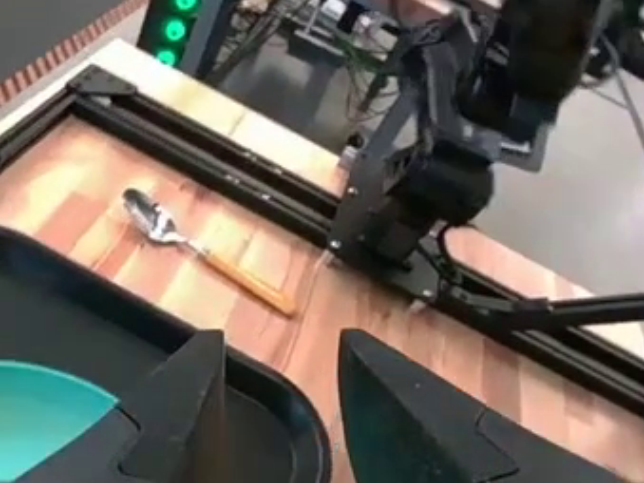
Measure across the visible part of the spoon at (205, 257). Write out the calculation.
True size ≈ 18.9 cm
Edge pixels: (124, 200), (289, 317)
Size in pixels = √((289 - 124)² + (317 - 200)²) = 202 px
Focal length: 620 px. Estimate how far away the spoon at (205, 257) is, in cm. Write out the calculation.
Distance from the camera = focal length · true size / size in pixels = 620 · 18.9 / 202 = 58.0 cm
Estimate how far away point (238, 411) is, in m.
0.480
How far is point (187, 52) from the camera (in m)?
1.867
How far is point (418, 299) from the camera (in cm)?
63.3
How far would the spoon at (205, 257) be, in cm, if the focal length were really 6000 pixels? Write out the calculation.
Distance from the camera = focal length · true size / size in pixels = 6000 · 18.9 / 202 = 561.4 cm
